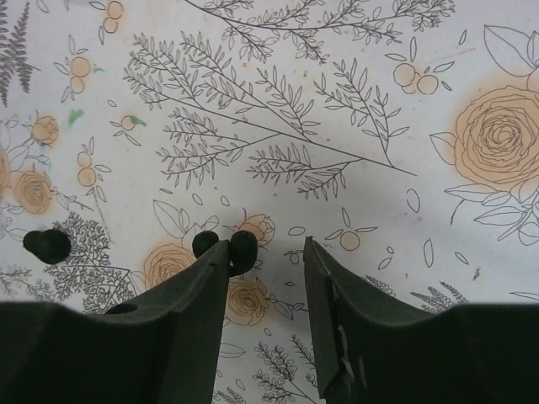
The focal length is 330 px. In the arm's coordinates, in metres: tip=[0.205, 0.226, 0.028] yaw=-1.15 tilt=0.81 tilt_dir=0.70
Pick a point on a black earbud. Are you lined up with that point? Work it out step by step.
Black earbud: pixel (49, 246)
Where the gripper would land if lowered vertically: (276, 240)
Gap right in the picture ≈ -0.131 m
Gap up in the picture ≈ -0.009 m
Picture right, in the arm's axes = (cos(yaw), sin(yaw)) = (cos(-1.15), sin(-1.15)) = (0.408, -0.913)
Picture up, in the arm's axes = (-sin(yaw), cos(yaw)) = (0.913, 0.408)
Move = gap right × picture right + gap up × picture up = -0.131 × (0.408, -0.913) + (-0.009) × (0.913, 0.408) = (-0.062, 0.116) m
Target = tip + move = (0.205, 0.226) + (-0.062, 0.116) = (0.143, 0.342) m
Length of the move = √((-0.062)² + 0.116²) = 0.132 m
Lined up (within 0.02 m)? 0.132 ≥ 0.02, so no
